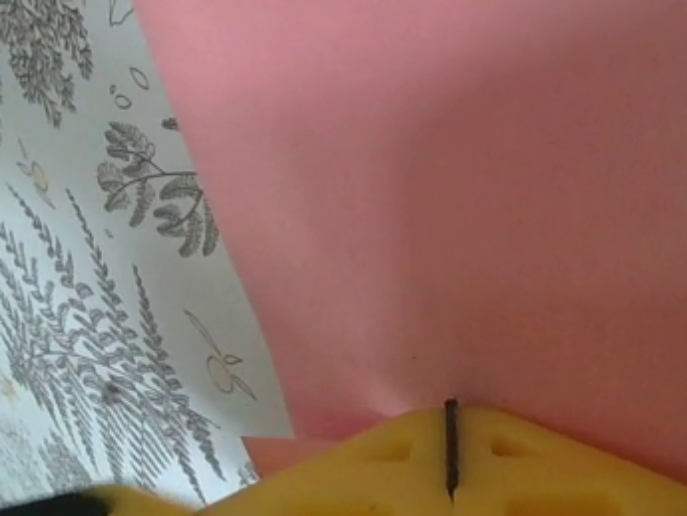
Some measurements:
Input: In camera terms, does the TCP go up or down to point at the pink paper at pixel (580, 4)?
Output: up
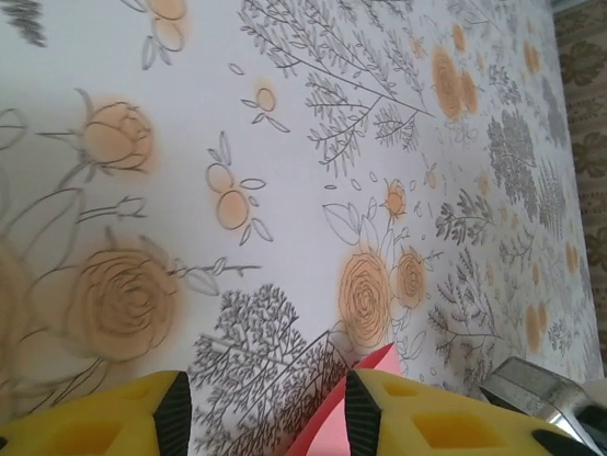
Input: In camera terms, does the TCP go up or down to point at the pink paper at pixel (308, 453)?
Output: down
